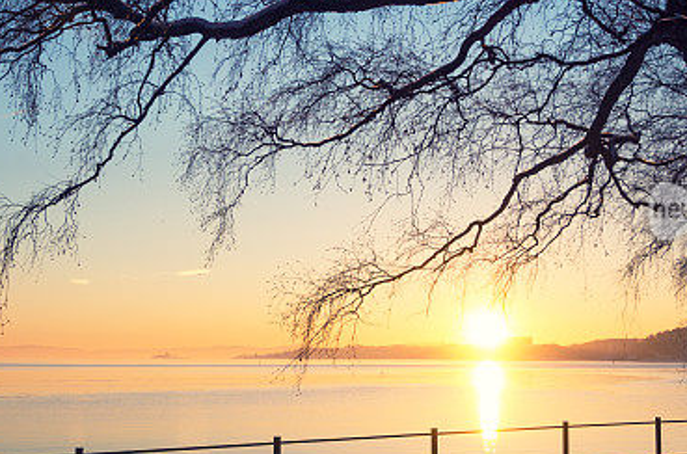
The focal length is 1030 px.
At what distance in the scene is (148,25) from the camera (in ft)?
31.9

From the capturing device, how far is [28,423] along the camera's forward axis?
5306cm

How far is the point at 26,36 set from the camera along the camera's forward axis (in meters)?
9.58

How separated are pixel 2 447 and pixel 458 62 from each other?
32.5 metres

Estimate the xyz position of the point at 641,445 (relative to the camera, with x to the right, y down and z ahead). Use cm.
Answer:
(1291, 949, 4511)

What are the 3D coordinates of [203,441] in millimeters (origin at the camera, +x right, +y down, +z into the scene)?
(-5510, 8452, 40411)

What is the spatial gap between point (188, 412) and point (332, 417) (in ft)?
31.2

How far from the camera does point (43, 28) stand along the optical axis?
9603 mm

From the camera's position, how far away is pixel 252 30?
1049cm

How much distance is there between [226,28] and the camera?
10.4 m

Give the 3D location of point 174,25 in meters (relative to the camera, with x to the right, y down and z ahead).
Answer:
(-1.68, -2.01, 10.12)

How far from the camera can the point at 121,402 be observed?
77.4m

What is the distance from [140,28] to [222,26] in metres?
1.03

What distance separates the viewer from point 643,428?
51.3 meters

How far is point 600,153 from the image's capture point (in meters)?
12.7

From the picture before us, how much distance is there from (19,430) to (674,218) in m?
40.7

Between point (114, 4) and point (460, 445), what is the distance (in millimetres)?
36741
